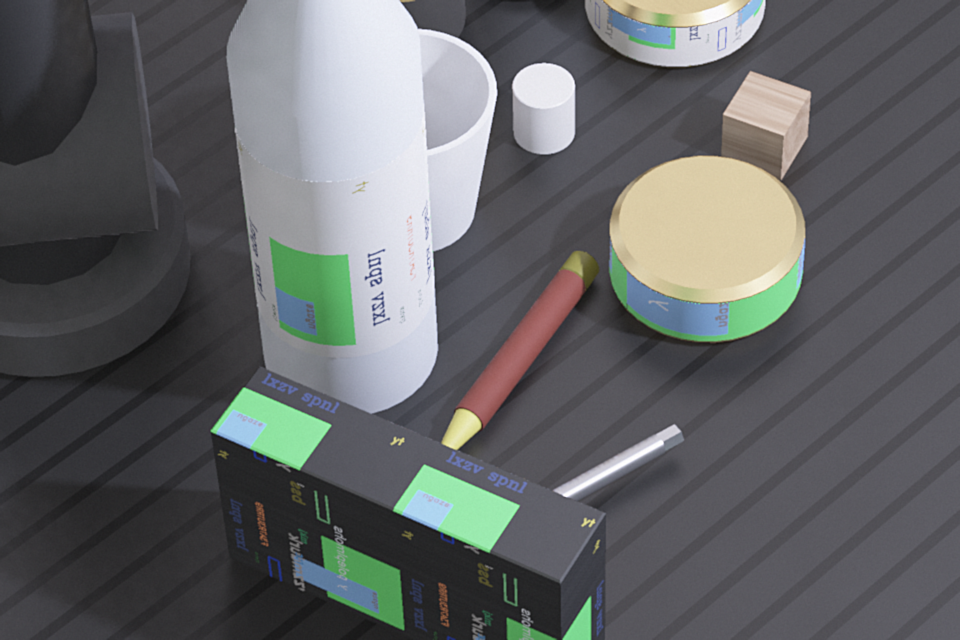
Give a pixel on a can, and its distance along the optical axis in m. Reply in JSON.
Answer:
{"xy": [706, 248], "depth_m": 1.382}

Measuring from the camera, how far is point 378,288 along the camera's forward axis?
51.73 inches

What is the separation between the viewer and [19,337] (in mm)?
1367

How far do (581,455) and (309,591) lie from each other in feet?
0.43

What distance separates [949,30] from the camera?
151.1 cm

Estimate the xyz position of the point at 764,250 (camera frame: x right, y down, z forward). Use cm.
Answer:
(12.3, -3.0, 138.1)

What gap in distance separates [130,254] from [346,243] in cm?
14.2

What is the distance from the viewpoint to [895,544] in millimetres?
1323

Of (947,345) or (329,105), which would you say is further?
(947,345)

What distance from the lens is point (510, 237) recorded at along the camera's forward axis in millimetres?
1436

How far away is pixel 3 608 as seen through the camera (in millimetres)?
1314

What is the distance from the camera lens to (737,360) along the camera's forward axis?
1387 millimetres

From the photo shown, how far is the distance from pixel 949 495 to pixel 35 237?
0.40 m

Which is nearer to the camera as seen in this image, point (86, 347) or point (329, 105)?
point (329, 105)

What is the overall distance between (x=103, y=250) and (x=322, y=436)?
0.18 m

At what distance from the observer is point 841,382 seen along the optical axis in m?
1.38

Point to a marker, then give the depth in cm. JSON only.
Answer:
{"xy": [521, 348], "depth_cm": 137.7}

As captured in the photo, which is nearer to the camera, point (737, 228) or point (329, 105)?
point (329, 105)

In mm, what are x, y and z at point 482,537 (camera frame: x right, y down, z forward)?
(1, 83, 1223)
